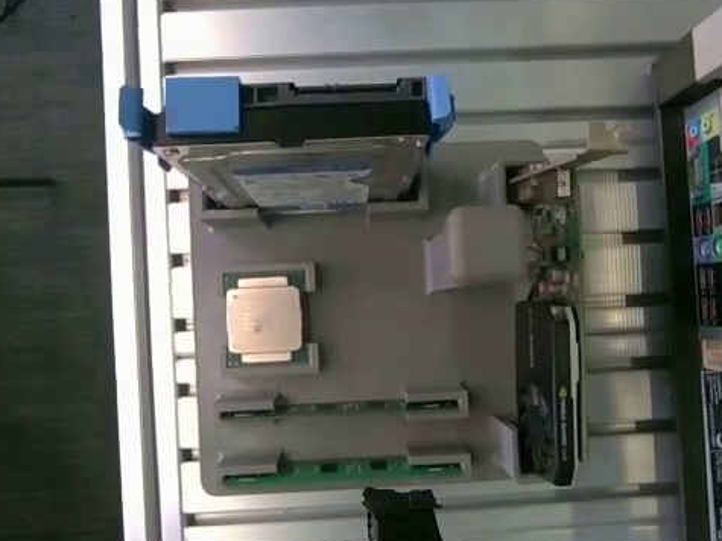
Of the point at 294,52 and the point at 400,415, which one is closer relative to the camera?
the point at 400,415

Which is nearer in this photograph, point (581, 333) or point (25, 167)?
point (581, 333)

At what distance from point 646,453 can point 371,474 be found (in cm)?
17.6

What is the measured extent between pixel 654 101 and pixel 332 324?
242 millimetres

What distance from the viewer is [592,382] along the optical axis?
369 millimetres

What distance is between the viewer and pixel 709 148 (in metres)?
0.34

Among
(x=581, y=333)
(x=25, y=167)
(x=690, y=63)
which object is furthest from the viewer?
(x=25, y=167)

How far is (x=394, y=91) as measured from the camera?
219 millimetres

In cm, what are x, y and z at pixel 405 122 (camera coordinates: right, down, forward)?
(1.6, -5.3, 21.8)

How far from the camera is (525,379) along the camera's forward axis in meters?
0.32

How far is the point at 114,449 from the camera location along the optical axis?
46.14 inches

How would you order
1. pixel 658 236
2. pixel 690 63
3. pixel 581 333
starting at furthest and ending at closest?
pixel 658 236 → pixel 690 63 → pixel 581 333

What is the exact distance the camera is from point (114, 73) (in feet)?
1.24

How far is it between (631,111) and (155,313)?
325 millimetres

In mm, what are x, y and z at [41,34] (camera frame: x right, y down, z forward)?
(-655, -485, 1244)

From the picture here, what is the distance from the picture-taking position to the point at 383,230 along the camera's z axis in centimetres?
36.4

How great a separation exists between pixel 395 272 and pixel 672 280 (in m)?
0.17

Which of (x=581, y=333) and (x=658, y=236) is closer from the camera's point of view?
(x=581, y=333)

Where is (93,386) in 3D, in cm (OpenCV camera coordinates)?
(-53.0, 23.1, 118.3)

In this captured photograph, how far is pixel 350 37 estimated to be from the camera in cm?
38.1

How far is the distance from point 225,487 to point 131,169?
20.0cm

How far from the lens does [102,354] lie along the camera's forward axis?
3.896ft

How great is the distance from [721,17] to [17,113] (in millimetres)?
1298
